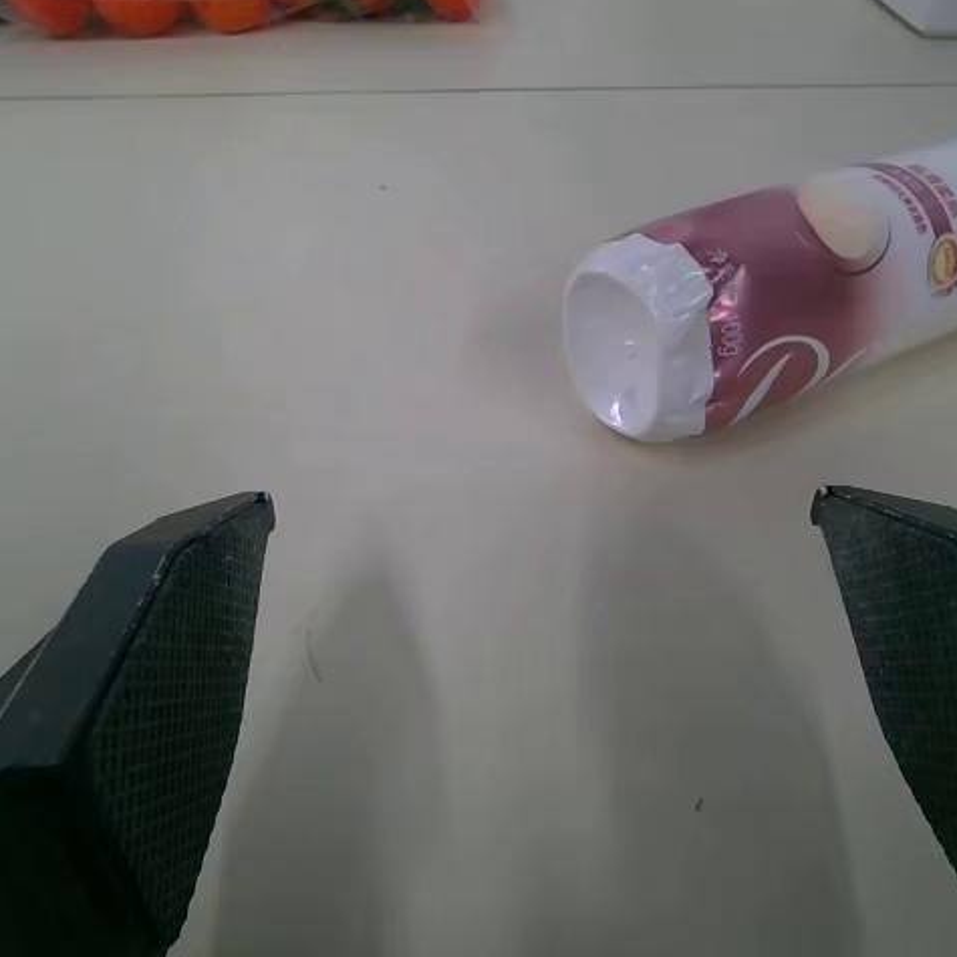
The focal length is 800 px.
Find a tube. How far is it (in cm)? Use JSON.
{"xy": [821, 270], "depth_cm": 14.1}
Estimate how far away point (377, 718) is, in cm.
11.0
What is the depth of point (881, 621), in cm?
8.7
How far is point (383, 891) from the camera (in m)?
0.093
